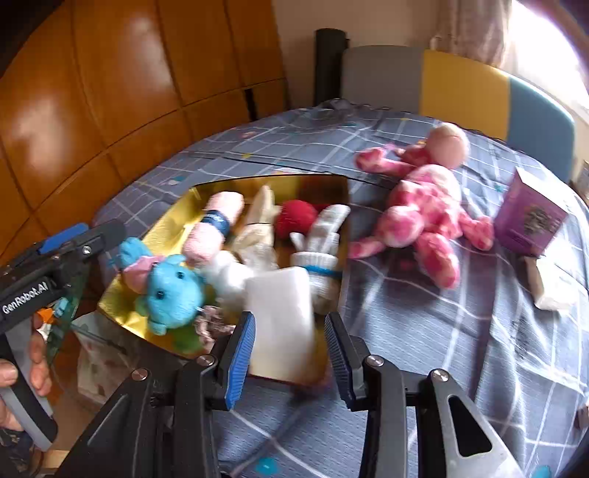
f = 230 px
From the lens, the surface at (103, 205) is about 64.4 centimeters away.
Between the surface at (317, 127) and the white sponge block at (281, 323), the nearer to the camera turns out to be the white sponge block at (281, 323).
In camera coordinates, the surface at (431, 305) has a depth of 20.4 centimeters.
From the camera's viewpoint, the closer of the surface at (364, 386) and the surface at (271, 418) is the surface at (364, 386).
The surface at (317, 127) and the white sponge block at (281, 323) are 68.0 centimeters apart.
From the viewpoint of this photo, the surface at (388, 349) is 18.1 centimeters away.
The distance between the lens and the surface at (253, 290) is 19.8 centimeters.
